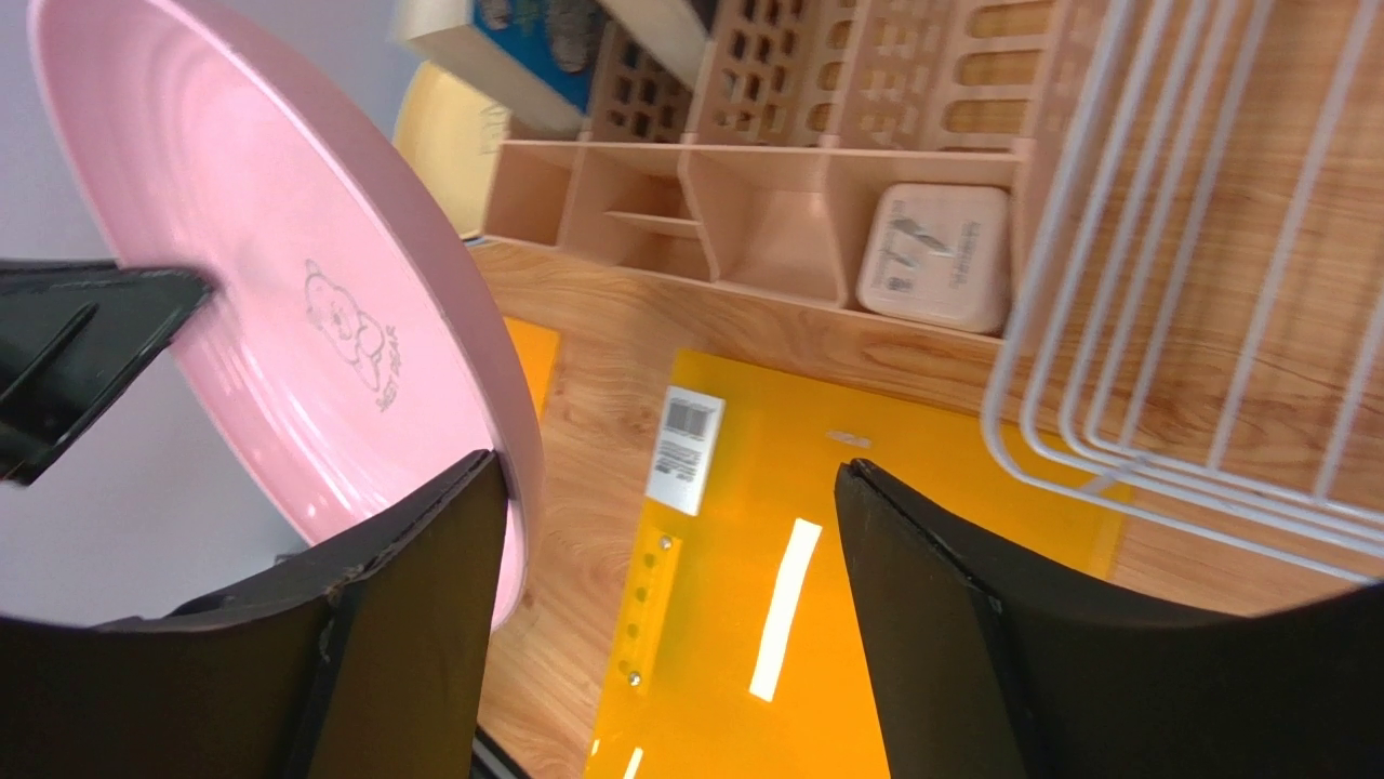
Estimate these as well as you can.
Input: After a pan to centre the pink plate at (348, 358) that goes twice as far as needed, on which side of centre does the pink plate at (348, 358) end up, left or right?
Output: right
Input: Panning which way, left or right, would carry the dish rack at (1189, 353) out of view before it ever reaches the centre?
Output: left
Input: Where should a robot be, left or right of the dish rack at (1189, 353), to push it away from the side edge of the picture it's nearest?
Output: right
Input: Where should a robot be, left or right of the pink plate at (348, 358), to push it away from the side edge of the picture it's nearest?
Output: left
